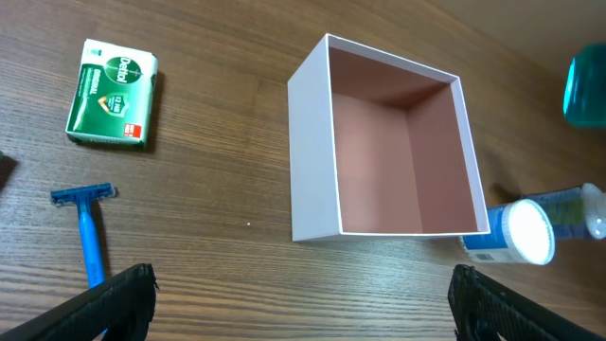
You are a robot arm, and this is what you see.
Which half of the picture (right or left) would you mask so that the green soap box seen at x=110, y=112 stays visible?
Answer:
Right.
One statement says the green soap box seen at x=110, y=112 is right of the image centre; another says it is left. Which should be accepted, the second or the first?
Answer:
The second.
